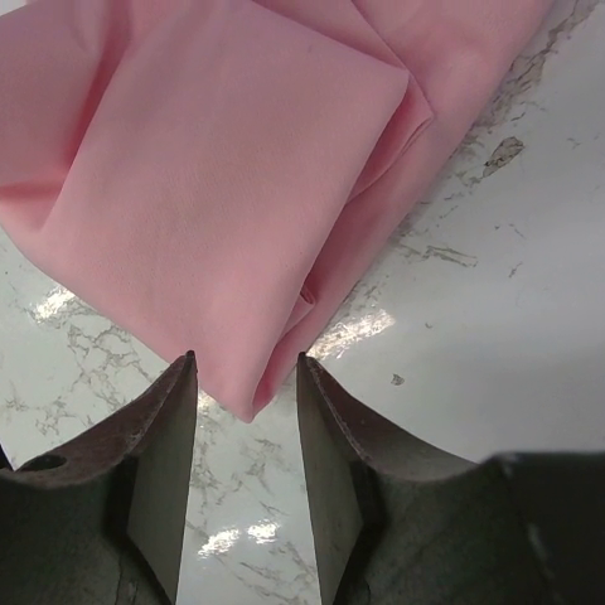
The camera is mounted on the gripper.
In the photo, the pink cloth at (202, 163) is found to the left of the gripper.
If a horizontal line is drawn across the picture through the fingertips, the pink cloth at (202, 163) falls above it.
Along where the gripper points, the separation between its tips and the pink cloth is 0.079m.
